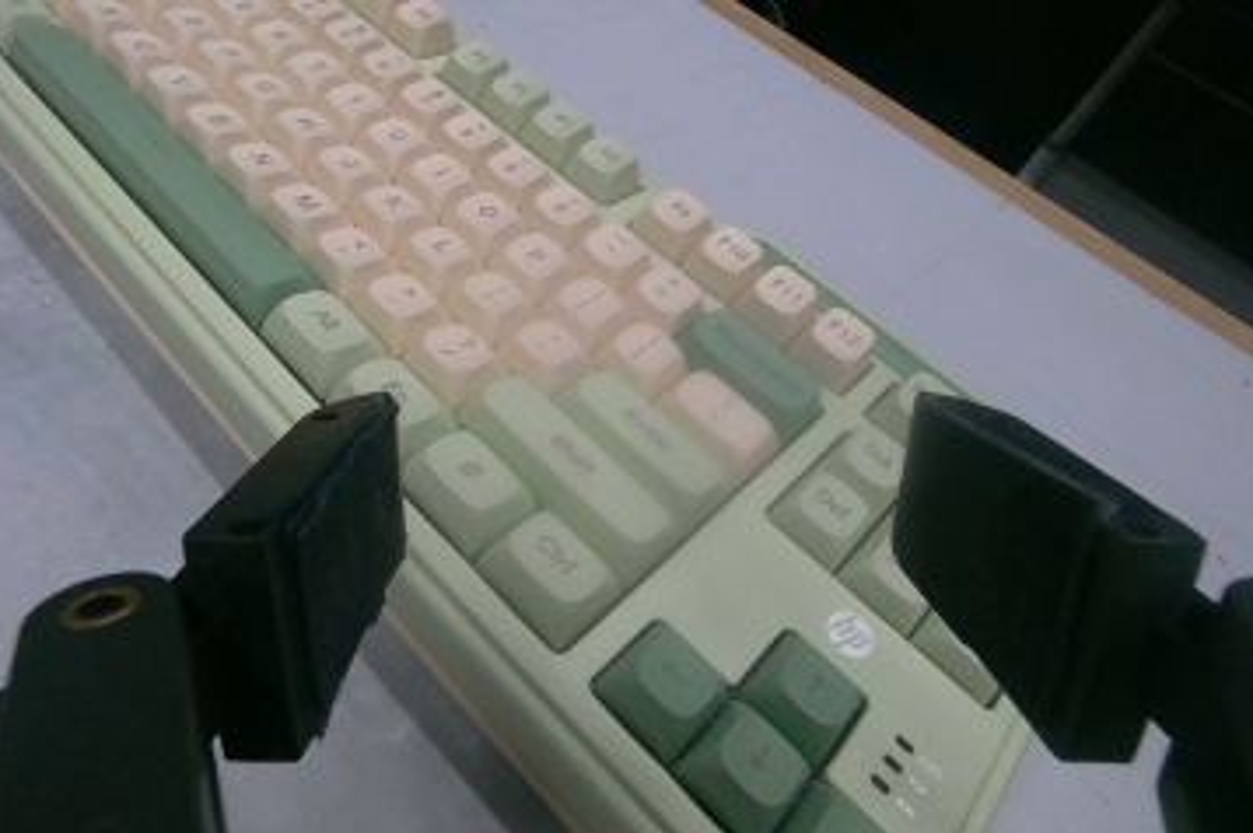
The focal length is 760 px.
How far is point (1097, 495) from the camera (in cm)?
7.2
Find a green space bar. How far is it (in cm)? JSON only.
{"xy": [201, 215], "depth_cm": 17.1}
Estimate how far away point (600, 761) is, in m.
0.126
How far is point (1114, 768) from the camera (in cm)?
18.1
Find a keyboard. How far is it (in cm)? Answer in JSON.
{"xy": [362, 218], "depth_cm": 18.8}
